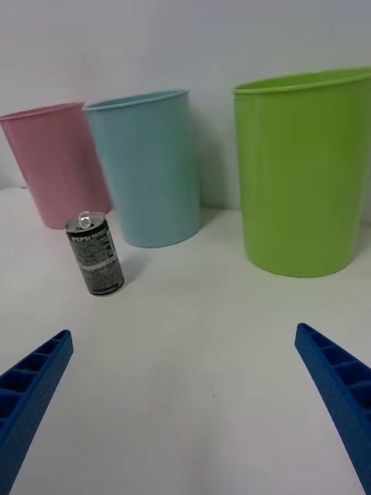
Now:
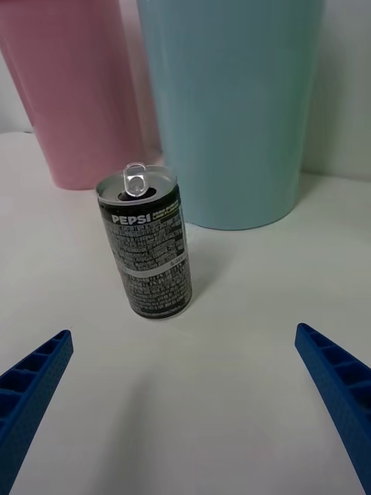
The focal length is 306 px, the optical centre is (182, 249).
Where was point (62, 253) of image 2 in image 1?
[49, 268]
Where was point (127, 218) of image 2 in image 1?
[79, 238]
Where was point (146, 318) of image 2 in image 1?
[96, 295]
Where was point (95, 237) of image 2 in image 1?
[70, 257]
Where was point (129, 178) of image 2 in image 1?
[81, 219]
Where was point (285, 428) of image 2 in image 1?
[156, 332]
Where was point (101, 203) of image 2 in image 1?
[67, 232]
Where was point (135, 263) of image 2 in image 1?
[86, 262]
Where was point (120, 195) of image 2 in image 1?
[77, 228]
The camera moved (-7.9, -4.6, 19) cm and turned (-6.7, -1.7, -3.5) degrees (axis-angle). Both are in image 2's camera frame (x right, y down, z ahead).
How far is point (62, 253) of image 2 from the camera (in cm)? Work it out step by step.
Match in image 1: (49, 268)
Lens distortion: small
Corrected for the turn = (49, 268) rotated by (6.7, 1.7, 3.5) degrees = (60, 224)
Parallax in y = 224 − 253 = -29 px
Pixels from centre = 224 − 249 = -25 px
Depth = (focal length × move down − pixels from centre × move ahead) / parallax = (306 × (-4.6) − (-25) × 19) / (-29) = (-1407.6 − (-475)) / (-29) = -932.6 / (-29) = 32.2 cm
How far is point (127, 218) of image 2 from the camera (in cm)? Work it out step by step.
Match in image 1: (79, 238)
Lens distortion: small
Corrected for the turn = (79, 238) rotated by (6.7, 1.7, 3.5) degrees = (90, 196)
Parallax in x = 90 − 127 = -37 px
Pixels from centre = 90 − 182 = -92 px
Depth = (focal length × move right − pixels from centre × move ahead) / parallax = (306 × (-7.9) − (-92) × 19) / (-37) = (-2417.4 − (-1748)) / (-37) = -669.4 / (-37) = 18.1 cm
